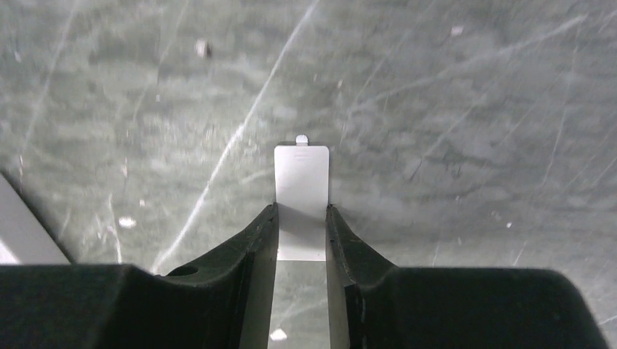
The image puts the surface at column 485, row 136 at a depth of 13.6 centimetres.
In camera coordinates, the surface at column 25, row 243 has a depth of 14.6 centimetres.
The 3D distance between the surface at column 25, row 243 and the surface at column 311, row 248 comes to 13.5 centimetres.
The depth of the surface at column 333, row 221 is 12.0 centimetres.
